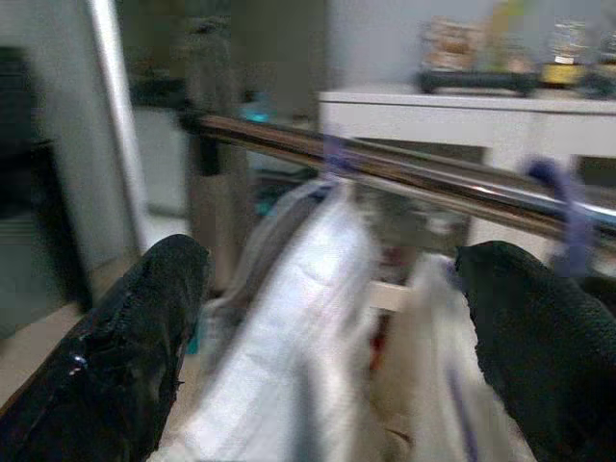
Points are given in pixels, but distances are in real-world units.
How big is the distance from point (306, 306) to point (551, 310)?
14.4cm

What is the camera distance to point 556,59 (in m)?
0.842

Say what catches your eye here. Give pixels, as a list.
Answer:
- rail (404,168)

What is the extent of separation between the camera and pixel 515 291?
0.256 ft

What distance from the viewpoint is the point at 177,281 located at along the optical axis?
8.1 centimetres

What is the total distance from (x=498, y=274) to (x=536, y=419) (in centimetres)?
2.8

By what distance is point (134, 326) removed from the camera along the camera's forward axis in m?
0.067

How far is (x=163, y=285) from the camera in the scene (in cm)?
7.6

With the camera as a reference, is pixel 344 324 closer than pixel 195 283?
No

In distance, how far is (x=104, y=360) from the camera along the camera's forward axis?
0.201 feet

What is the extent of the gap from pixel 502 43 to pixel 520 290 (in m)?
1.015

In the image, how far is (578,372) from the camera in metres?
0.062

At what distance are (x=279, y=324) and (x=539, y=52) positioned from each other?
0.983 metres

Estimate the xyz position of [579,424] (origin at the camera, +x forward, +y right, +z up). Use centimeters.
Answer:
(6.2, 4.4, -3.2)

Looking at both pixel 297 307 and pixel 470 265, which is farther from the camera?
pixel 297 307

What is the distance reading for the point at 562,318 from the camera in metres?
0.066

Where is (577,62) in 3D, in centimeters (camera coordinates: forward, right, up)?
(82.6, 58.3, 35.1)

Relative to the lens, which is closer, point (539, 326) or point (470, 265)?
point (539, 326)
